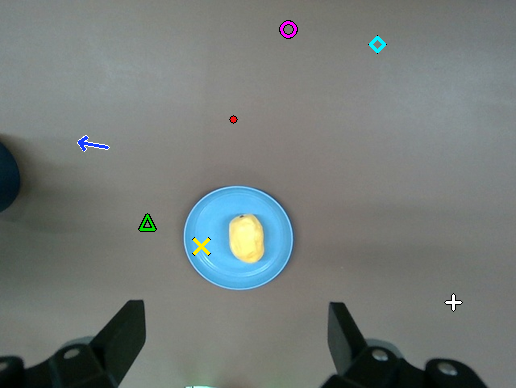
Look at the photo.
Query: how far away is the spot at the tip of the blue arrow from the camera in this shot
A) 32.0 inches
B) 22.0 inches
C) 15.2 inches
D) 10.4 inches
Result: B)
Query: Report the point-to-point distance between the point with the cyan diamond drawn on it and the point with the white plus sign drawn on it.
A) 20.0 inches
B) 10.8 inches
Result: A)
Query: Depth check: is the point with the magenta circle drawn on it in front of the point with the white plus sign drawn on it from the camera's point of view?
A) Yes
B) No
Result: A)
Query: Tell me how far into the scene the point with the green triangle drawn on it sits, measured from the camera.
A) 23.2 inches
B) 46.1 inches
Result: A)
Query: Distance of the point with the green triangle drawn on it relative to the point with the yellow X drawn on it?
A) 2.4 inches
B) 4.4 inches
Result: B)
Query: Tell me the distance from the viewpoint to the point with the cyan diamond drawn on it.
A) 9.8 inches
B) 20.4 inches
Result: B)
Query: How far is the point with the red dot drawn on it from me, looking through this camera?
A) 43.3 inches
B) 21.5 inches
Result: B)
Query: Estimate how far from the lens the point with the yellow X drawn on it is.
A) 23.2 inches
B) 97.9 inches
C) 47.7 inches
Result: A)
